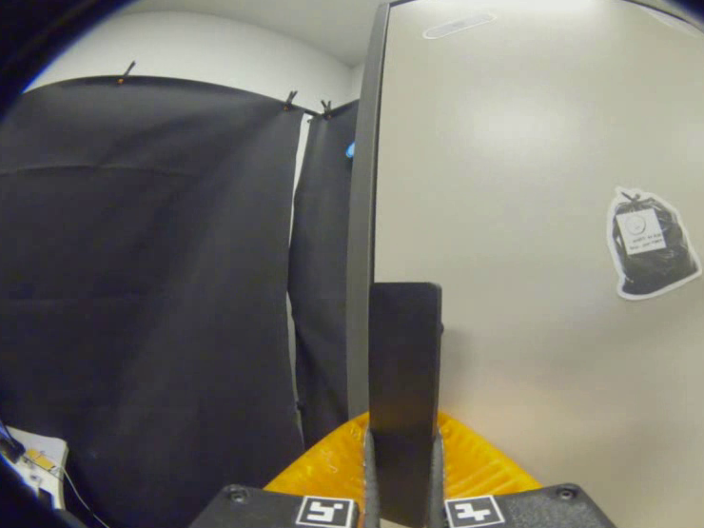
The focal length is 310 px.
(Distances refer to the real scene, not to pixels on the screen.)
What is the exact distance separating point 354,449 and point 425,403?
0.113 ft

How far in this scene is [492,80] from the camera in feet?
0.432

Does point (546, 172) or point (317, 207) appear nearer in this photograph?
point (546, 172)

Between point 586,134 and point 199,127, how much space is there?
3.411ft

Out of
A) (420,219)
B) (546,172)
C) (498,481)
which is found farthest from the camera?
(420,219)

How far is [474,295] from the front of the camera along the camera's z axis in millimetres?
127

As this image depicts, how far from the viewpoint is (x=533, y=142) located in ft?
0.377

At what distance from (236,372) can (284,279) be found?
349 mm

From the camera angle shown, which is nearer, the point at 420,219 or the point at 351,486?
the point at 351,486

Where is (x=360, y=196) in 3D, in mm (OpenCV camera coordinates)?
(4, -47, 184)

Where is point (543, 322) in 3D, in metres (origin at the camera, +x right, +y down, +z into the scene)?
(0.077, 0.026, 0.104)

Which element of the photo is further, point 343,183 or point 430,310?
point 343,183

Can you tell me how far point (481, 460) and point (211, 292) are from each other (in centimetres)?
80.4

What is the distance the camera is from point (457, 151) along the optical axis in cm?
14.2

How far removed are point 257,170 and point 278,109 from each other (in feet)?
1.082

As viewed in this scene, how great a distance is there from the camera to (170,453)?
619 mm

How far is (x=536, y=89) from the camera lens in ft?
0.374

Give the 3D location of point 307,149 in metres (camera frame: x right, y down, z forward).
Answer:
(-0.167, -0.459, 1.007)

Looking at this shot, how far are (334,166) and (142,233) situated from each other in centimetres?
63.5

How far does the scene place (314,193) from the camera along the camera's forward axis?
0.947 meters

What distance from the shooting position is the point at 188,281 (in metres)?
0.773

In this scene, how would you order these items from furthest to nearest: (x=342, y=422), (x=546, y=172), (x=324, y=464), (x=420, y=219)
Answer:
(x=342, y=422), (x=420, y=219), (x=546, y=172), (x=324, y=464)

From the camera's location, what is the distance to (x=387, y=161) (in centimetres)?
17.3
